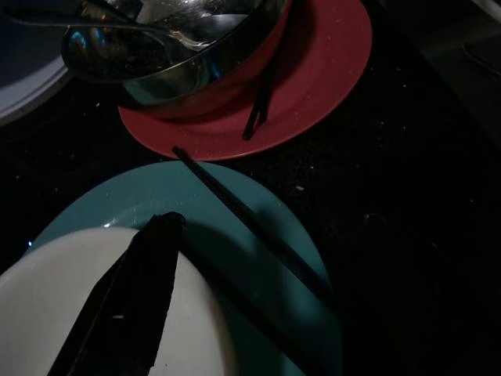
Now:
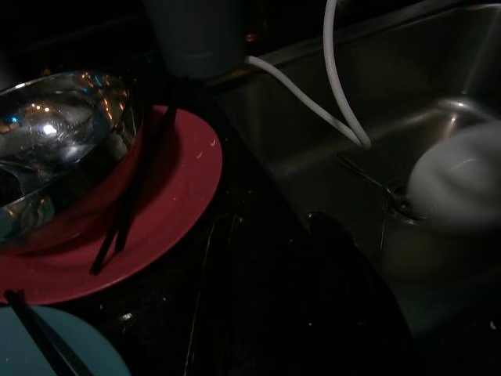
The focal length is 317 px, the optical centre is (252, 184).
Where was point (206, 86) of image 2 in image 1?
out of view
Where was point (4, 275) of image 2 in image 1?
[163, 136]
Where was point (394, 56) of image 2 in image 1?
out of view
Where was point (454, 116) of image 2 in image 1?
out of view
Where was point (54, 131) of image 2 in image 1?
[192, 1]
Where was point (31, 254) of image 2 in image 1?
[180, 121]
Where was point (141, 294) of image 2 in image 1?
[289, 161]
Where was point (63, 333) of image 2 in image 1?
[228, 185]
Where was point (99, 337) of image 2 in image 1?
[263, 191]
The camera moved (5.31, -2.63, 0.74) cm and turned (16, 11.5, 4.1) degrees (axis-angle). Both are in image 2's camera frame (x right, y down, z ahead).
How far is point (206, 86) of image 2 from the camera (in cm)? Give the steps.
Same point in image 1: out of view, so can't triangulate
Depth ~ 39.4 cm
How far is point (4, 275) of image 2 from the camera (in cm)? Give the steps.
Same point in image 1: (163, 136)
Lens distortion: small
Without the rotation = (163, 136) rotated by (-16, -11.5, -4.1) degrees = (89, 235)
Shift in x = 89 - 4 = 85 px
Pixels from centre = 89 - 252 = -163 px
Depth = (focal length * move right - pixels from centre * move ahead) / shift = (317 * 5.31 - (-163) * 0.74) / 85 = (1683.27 - (-120.62)) / 85 = 1803.89 / 85 = 21.2 cm
